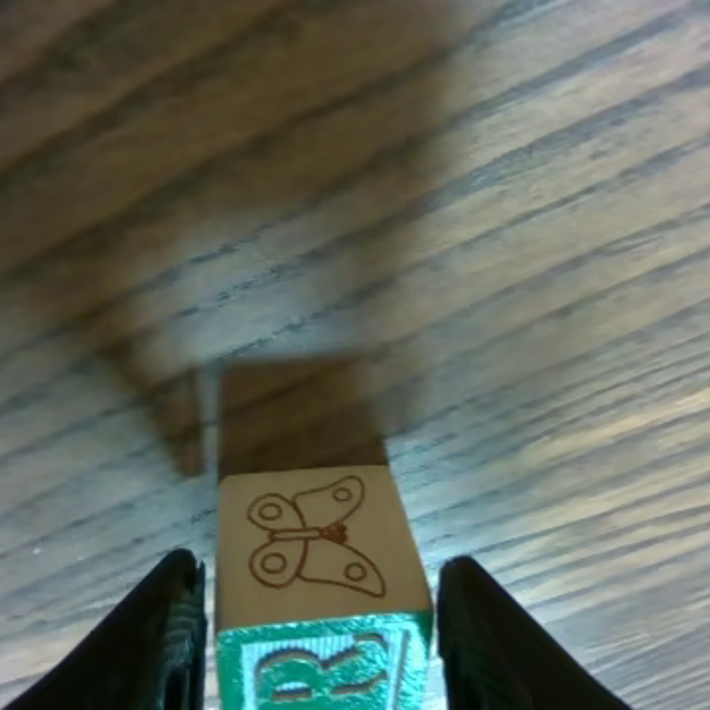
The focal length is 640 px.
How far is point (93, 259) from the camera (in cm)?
8.7
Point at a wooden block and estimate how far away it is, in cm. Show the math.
Location: (324, 594)
Edge pixels: (217, 587), (426, 587)
Apparent size = 426 - 217 = 209 px
Physical size ≈ 3.0 cm
Distance from the camera = focal length * physical size / apparent size = 640 * 3.0 / 209 = 9.2 cm
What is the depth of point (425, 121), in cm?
8.4
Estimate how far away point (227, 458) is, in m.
0.11
